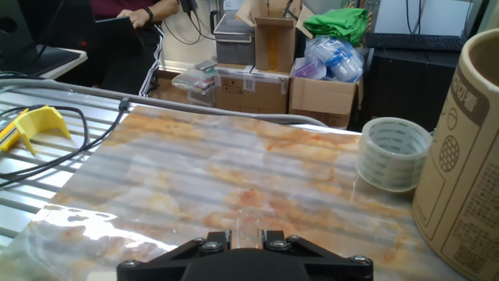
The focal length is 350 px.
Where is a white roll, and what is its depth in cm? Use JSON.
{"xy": [395, 140], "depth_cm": 53.5}
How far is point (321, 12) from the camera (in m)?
1.88
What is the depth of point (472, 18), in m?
1.64
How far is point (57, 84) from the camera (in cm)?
71.4
